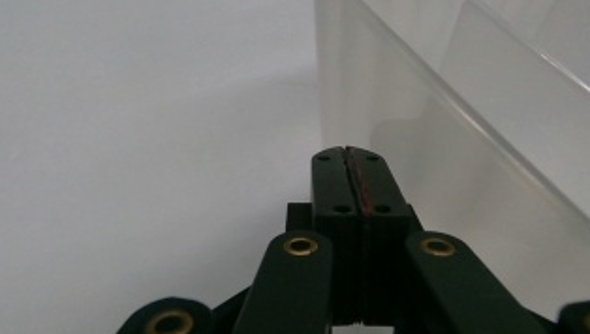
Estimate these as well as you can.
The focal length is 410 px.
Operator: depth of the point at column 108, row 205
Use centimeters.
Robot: approximately 15.7cm
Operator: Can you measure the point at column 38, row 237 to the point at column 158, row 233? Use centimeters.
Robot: approximately 4.3cm
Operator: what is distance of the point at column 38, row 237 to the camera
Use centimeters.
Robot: approximately 14.9cm
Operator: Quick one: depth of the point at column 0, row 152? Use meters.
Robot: approximately 0.171m
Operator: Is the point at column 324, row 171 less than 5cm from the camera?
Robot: nope
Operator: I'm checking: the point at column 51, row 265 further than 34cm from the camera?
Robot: nope
